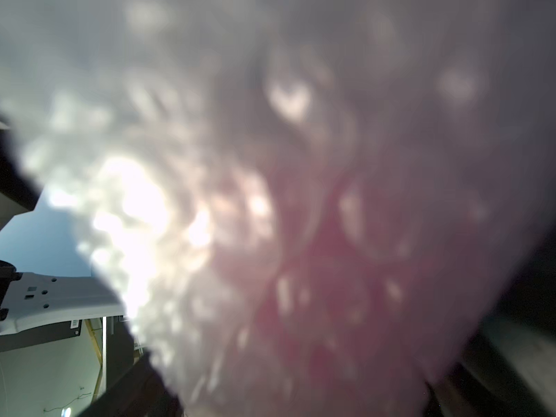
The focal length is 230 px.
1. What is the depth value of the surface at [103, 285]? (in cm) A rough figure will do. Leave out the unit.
40
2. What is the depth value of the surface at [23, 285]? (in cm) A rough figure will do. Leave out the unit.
34
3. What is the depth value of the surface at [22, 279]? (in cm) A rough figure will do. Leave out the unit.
35
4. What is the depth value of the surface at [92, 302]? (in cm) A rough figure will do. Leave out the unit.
38
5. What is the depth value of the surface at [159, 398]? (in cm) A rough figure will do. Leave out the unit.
7
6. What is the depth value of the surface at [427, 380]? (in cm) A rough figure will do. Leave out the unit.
7
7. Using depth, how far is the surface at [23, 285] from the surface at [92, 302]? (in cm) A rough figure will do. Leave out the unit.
8
